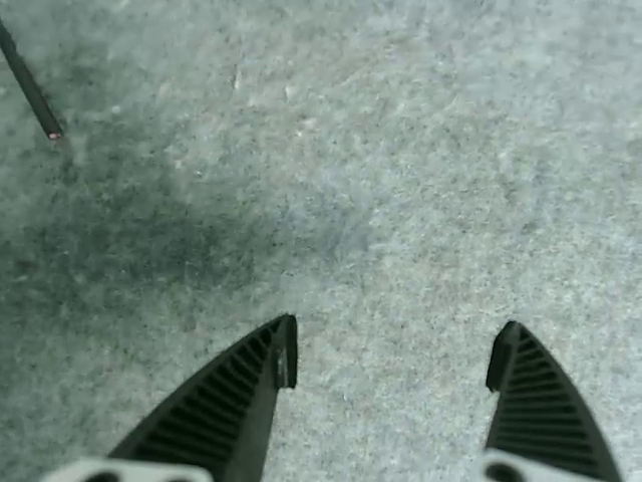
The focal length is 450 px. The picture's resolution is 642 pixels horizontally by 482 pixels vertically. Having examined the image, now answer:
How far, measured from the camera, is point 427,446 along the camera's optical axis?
182mm

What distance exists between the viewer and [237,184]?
185mm

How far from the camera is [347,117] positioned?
0.191 meters

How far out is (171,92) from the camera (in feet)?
0.616

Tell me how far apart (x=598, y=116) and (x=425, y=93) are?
7.6cm

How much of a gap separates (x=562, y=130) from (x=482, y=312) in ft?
0.283

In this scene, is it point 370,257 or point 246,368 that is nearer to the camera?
point 246,368

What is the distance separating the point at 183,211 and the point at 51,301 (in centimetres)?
6.2

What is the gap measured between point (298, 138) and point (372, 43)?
0.172 ft

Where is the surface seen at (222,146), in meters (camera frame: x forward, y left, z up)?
(0.186, 0.045, 0.039)

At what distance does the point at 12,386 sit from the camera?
0.577 feet

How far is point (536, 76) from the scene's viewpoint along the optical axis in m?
0.197

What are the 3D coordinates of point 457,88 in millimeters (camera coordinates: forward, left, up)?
(195, -54, 66)

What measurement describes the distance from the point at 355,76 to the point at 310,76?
0.019 metres

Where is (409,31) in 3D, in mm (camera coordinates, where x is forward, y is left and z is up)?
(196, -33, 91)

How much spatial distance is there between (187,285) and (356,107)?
0.333 ft

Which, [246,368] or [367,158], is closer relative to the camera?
[246,368]

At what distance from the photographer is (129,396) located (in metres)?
0.178

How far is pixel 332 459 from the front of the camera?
0.180 m

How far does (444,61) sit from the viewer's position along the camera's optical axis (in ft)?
0.641
